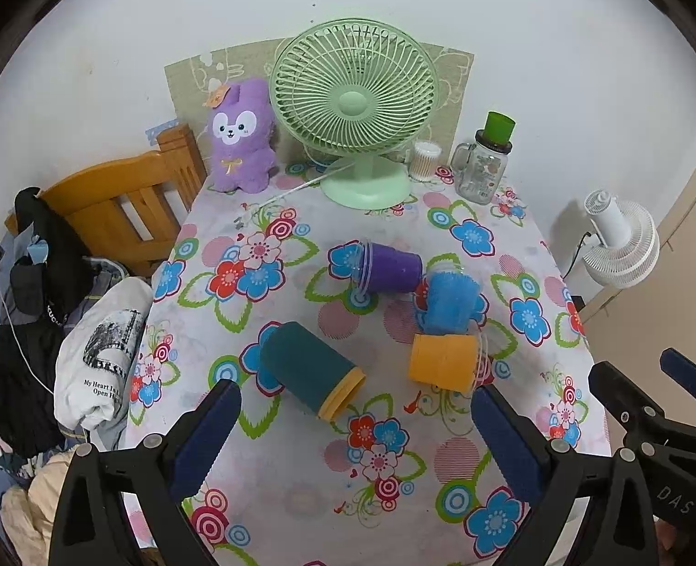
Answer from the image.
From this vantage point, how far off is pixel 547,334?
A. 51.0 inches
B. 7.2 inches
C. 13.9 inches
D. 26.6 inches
C
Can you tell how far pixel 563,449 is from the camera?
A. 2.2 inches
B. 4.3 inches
A
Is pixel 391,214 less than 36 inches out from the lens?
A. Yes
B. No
A
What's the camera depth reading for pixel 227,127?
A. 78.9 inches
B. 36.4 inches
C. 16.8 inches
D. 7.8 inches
C
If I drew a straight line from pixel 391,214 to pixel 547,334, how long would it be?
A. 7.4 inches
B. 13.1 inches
B
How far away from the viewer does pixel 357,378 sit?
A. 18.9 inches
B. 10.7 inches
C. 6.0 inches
B
